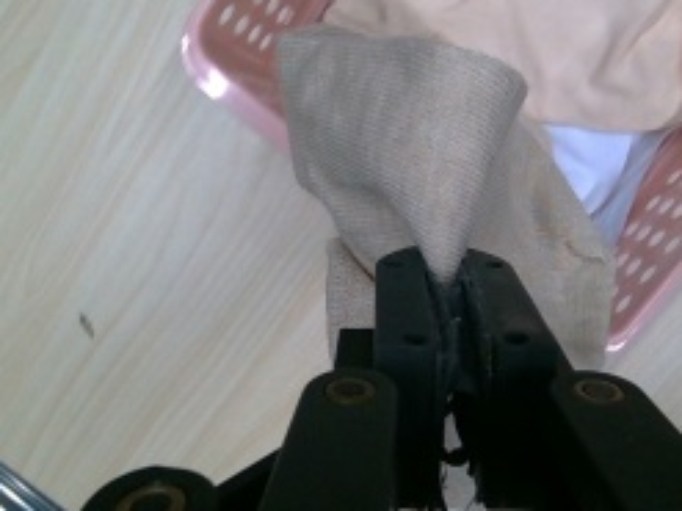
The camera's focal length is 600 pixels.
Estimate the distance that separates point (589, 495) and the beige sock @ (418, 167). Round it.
Approximately 0.07 m.

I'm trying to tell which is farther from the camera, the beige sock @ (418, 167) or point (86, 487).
Point (86, 487).

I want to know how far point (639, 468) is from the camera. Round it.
Approximately 0.06 m.

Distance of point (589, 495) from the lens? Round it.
Approximately 0.06 m.

